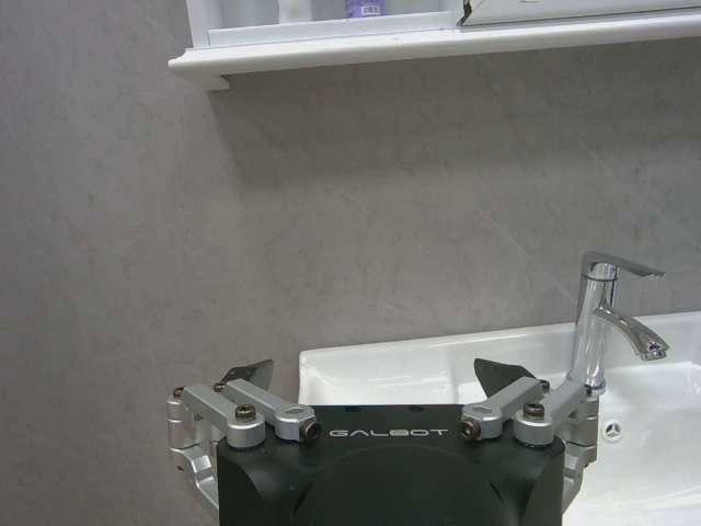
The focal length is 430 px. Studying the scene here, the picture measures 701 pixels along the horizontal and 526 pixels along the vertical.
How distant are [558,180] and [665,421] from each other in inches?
13.31

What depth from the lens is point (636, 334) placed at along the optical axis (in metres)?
0.469

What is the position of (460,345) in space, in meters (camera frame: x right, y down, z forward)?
(0.154, 0.108, 0.609)

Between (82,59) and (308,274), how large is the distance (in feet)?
1.273

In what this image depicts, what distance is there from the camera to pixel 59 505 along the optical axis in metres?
0.677

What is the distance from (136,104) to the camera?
0.537 m

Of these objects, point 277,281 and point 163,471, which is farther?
point 163,471

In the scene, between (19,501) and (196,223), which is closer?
(196,223)

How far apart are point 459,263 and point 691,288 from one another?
35.8cm

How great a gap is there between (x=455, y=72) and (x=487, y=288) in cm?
29.5

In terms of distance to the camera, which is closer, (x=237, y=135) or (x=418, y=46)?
(x=418, y=46)

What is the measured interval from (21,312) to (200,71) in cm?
44.3

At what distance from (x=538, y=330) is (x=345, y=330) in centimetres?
28.1

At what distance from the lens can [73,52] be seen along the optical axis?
52.0cm

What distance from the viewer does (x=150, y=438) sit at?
655 mm

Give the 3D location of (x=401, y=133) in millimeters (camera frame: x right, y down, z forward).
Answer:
(64, -178, 555)

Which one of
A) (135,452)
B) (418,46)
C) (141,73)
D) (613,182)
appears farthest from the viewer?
(135,452)

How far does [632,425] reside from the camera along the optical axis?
0.537 meters

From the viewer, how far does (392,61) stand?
53.2 centimetres

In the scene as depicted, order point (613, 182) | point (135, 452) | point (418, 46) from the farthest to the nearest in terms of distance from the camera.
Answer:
point (135, 452) → point (613, 182) → point (418, 46)

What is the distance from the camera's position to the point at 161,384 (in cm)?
63.3

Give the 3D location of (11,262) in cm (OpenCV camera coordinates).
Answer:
(-46.7, -1.0, 57.9)

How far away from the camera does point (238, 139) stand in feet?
1.807
